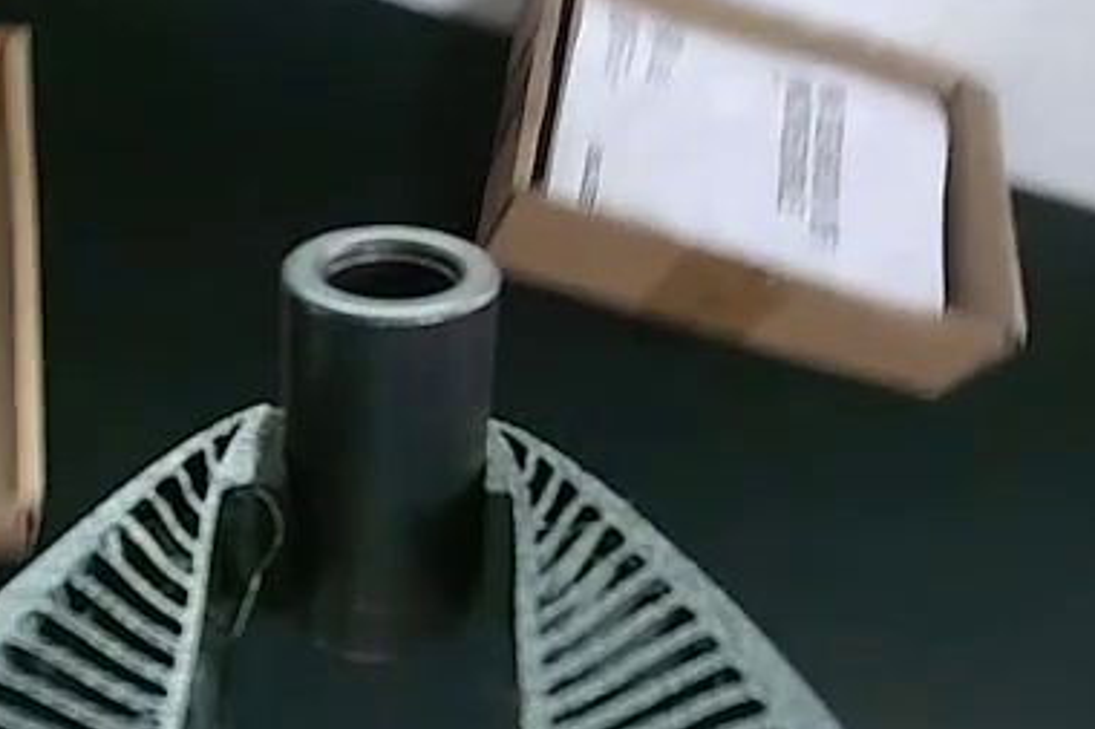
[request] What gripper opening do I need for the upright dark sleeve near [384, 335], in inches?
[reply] roughly 0.7 in
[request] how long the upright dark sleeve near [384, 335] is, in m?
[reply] Approximately 0.042 m.
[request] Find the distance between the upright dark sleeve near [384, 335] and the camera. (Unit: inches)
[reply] It's 4.5 in away.
